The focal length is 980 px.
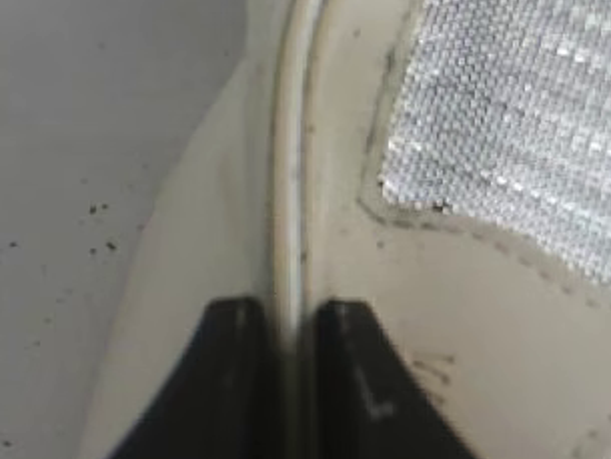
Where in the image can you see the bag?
(209, 227)

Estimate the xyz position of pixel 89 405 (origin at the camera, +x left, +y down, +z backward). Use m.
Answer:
(0.055, 0.044, -0.256)

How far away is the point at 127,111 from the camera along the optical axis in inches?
10.69

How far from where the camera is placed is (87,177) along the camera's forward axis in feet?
0.871

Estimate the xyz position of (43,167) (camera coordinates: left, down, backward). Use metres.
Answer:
(0.071, -0.017, -0.263)

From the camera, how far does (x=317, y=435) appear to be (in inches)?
4.26

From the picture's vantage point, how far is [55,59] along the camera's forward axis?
10.59 inches

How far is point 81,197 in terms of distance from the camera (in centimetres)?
26.4

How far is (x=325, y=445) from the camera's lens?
10.4cm

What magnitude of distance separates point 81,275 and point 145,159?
36 millimetres

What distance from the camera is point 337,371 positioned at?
0.333ft

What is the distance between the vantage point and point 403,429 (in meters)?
0.091

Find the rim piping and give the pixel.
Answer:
(295, 121)
